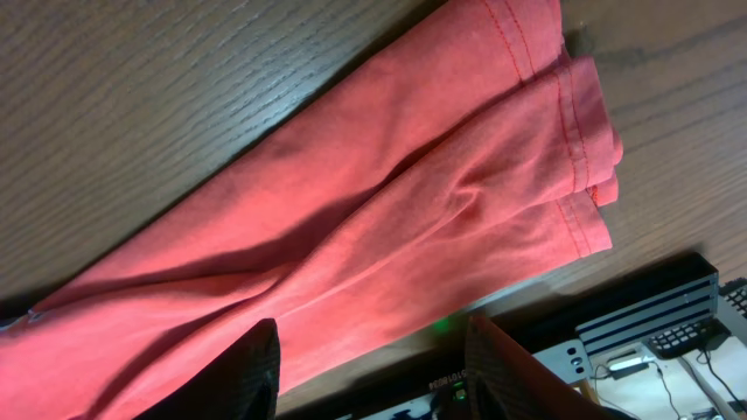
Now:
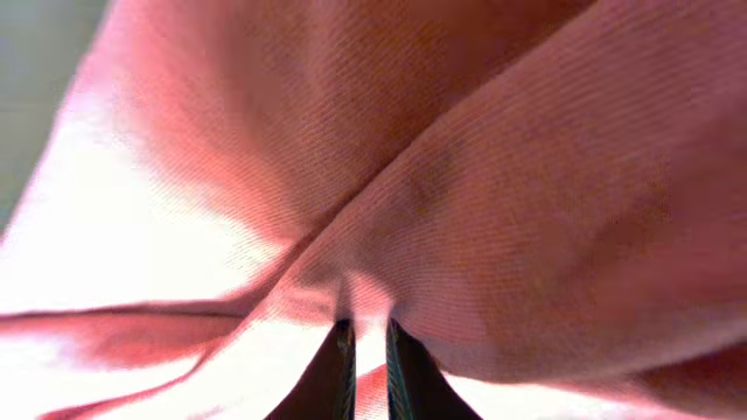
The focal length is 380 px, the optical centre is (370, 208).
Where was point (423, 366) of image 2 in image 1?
on the gripper
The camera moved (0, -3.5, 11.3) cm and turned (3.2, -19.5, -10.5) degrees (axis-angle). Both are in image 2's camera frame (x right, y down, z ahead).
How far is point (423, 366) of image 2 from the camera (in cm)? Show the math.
In image 1: it moves with the camera, so can't triangulate
Estimated depth ≈ 6.7 cm
